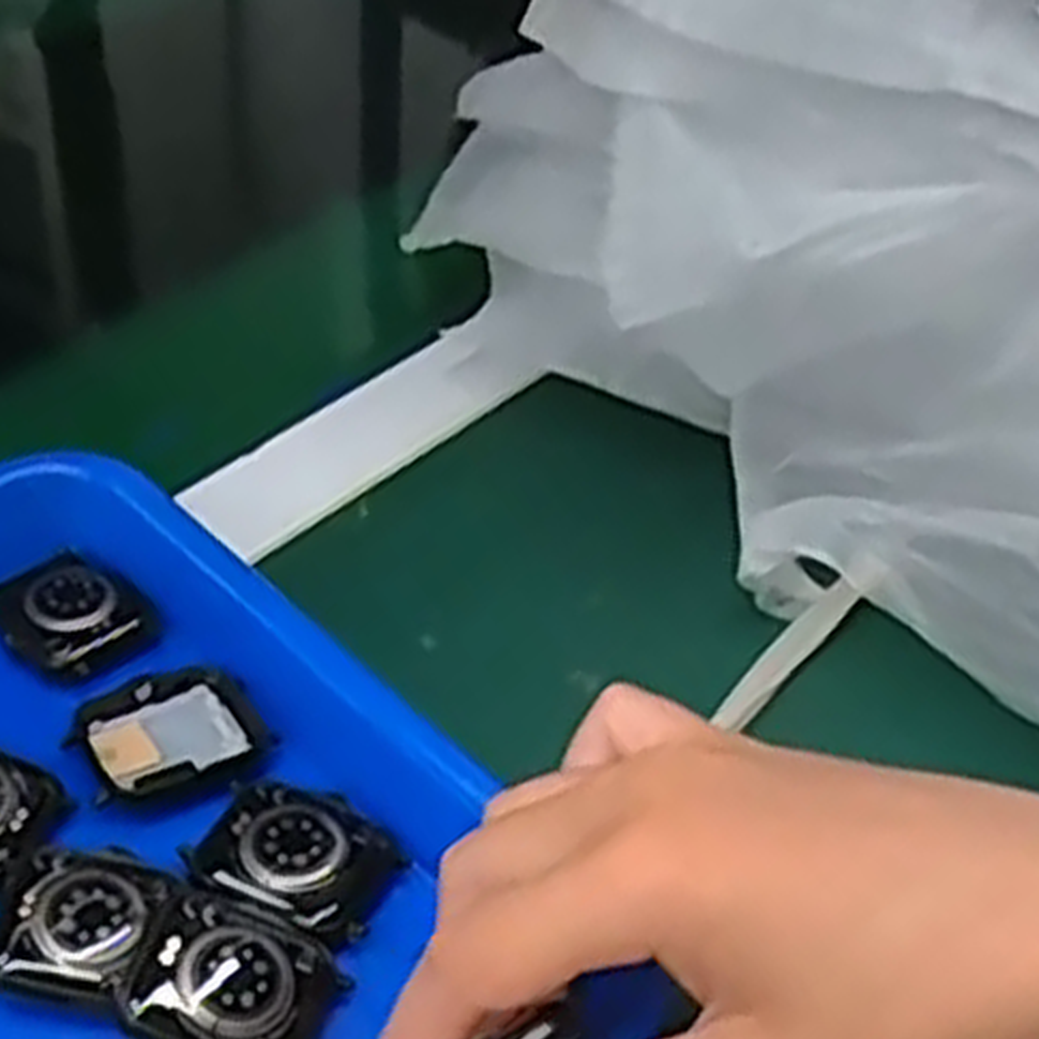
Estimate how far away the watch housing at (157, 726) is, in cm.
38.4
